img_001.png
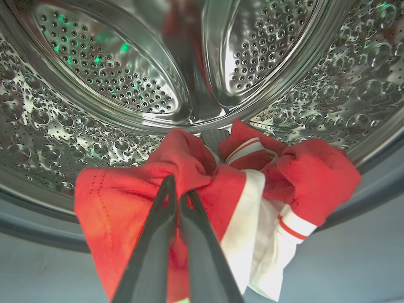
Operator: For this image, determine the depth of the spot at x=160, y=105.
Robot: 39.8 cm
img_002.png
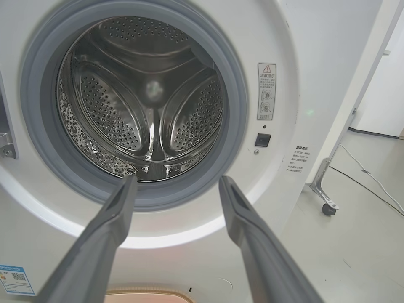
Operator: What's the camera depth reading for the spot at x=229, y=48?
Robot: 26.8 cm
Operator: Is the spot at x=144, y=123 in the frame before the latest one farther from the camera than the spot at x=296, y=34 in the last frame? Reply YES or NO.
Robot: YES
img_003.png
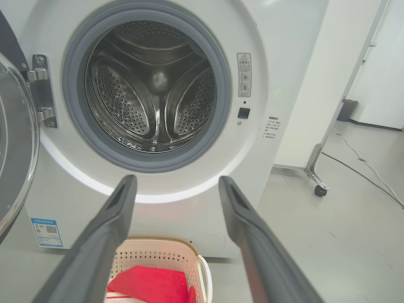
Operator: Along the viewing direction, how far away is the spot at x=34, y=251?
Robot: 48.6 cm
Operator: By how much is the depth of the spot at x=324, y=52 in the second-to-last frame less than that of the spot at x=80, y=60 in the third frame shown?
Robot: 8.4 cm
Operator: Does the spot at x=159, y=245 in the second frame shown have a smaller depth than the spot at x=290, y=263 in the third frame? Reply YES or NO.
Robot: NO
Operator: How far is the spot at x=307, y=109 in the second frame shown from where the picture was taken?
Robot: 29.7 cm
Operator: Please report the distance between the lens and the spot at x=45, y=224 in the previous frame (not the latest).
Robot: 32.7 cm
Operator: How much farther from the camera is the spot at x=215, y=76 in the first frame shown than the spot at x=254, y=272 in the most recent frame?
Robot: 29.9 cm
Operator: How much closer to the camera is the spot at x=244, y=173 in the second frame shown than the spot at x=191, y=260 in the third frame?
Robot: 12.4 cm
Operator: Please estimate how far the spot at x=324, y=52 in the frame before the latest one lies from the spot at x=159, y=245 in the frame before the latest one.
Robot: 39.2 cm
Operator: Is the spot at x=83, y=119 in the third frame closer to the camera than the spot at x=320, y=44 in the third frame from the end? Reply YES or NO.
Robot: NO
